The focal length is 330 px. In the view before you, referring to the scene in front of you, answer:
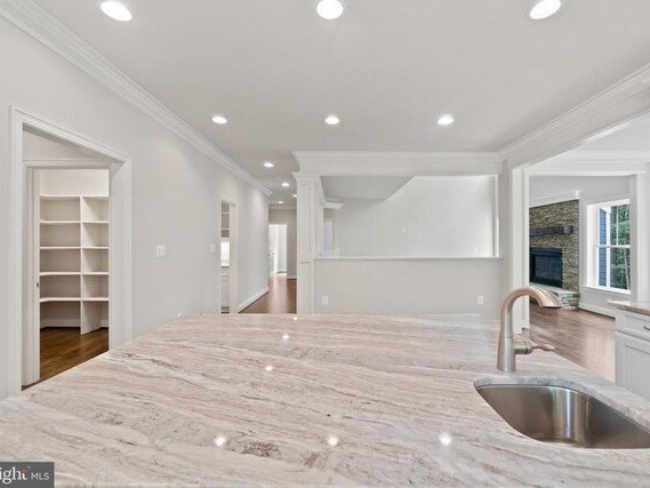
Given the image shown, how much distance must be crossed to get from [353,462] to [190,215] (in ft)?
12.2

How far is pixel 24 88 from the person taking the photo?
6.16ft

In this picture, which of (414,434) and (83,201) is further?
(83,201)

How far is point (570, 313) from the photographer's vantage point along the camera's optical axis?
5.44 m

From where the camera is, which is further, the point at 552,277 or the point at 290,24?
the point at 552,277

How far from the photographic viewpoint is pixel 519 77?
2405mm

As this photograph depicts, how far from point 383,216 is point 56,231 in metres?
5.95

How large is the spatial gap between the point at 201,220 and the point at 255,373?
3538 millimetres

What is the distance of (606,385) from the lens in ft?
2.89

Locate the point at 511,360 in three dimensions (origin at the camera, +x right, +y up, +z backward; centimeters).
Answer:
(57, -35, -98)

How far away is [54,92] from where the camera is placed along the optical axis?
208 centimetres

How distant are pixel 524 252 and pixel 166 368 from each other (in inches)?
179

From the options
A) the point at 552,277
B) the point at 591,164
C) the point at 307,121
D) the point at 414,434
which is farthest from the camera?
the point at 552,277

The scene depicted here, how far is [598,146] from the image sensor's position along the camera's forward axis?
4.01m

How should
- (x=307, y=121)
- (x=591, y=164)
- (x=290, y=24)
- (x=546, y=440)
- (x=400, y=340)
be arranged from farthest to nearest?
(x=591, y=164)
(x=307, y=121)
(x=290, y=24)
(x=400, y=340)
(x=546, y=440)

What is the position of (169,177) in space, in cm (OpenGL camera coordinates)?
(-156, 67, -343)

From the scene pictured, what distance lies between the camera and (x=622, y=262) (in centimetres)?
526

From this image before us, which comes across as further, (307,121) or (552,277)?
(552,277)

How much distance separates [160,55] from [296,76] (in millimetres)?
909

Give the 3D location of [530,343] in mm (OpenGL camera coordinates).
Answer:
(648, -312, -1008)

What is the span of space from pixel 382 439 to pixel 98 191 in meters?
5.33

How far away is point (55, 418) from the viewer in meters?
0.76

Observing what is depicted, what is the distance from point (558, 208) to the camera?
20.8ft
